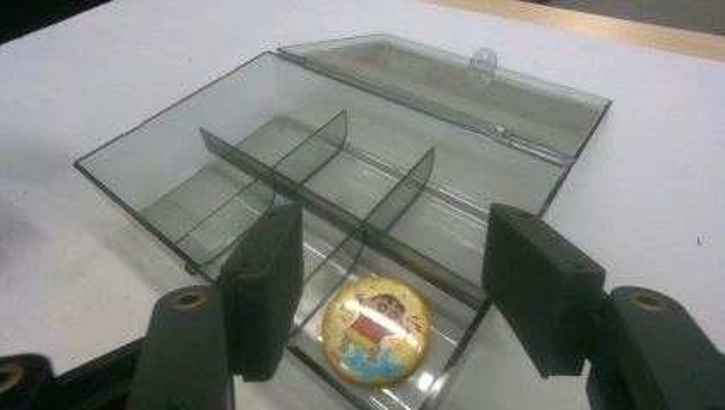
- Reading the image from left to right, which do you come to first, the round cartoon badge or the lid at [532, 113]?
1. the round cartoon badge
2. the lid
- 1. the round cartoon badge
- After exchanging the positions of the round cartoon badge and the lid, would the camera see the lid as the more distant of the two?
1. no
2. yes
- 1. no
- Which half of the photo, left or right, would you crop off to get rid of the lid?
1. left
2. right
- 2. right
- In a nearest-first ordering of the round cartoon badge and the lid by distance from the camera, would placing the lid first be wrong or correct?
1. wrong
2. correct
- 1. wrong
